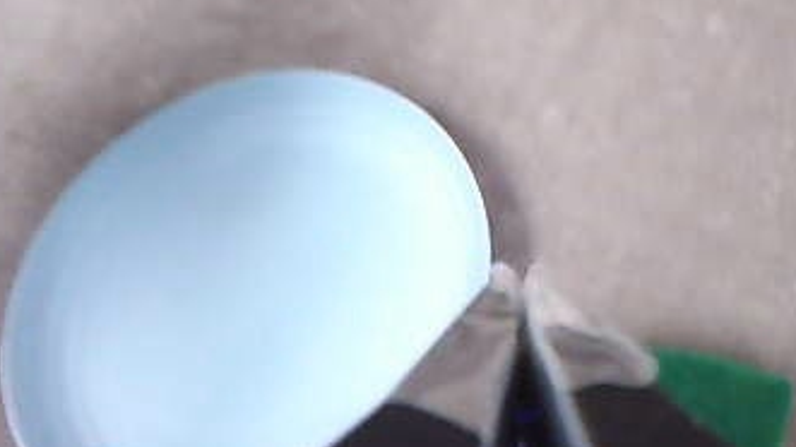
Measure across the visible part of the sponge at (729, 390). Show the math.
Real size ≈ 4.7 cm
Endpoints: (671, 346), (787, 435)
Size in pixels = sqrt((787 - 671)^2 + (435 - 346)^2) = 146 px
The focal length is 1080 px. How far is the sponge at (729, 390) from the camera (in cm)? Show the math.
Depth = focal length * real size / size in pixels = 1080 * 4.7 / 146 = 34.8 cm
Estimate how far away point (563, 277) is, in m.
0.436
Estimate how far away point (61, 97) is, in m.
0.535
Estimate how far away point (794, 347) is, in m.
0.404
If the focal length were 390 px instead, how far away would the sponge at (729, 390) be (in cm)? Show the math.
Depth = focal length * real size / size in pixels = 390 * 4.7 / 146 = 12.6 cm
